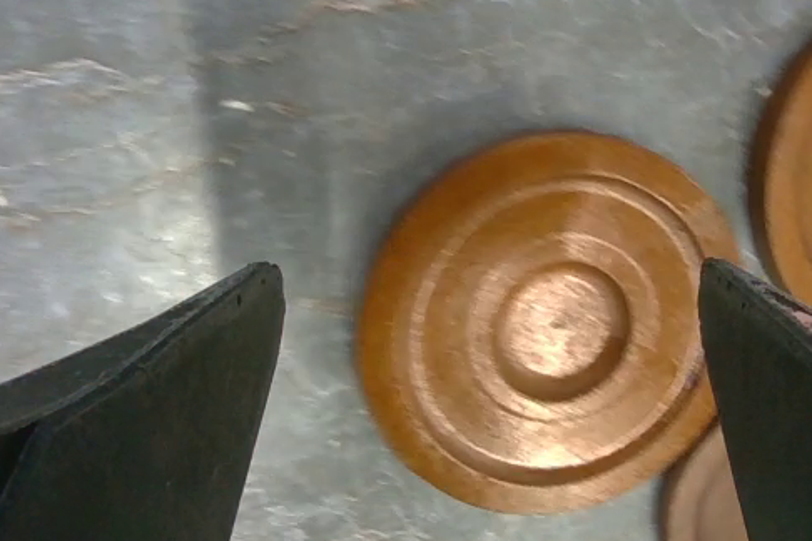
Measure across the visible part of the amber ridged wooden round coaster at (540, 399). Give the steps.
True size ≈ 10.9 cm
Edge pixels: (517, 511), (569, 132)
Size in pixels = sqrt((569 - 517)^2 + (511 - 132)^2) = 383 px
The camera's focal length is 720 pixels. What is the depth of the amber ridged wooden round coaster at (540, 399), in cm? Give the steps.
Depth = focal length * true size / size in pixels = 720 * 10.9 / 383 = 20.5 cm
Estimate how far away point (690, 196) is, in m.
0.195
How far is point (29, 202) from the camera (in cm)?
17.1
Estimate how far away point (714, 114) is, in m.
0.203
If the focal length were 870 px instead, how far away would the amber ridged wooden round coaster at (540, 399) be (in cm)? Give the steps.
Depth = focal length * true size / size in pixels = 870 * 10.9 / 383 = 24.8 cm
